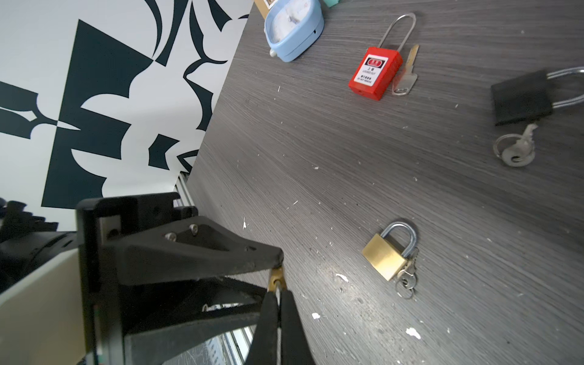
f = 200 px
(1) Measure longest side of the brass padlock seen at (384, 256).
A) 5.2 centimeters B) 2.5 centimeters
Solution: A
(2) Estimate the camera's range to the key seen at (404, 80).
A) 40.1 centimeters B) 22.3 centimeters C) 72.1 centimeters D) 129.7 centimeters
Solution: B
